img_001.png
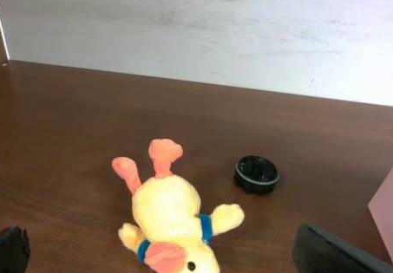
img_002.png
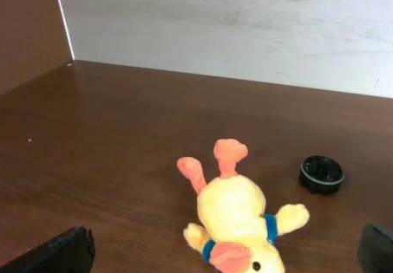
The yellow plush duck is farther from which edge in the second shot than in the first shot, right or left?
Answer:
left
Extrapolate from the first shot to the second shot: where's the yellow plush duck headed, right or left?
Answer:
right
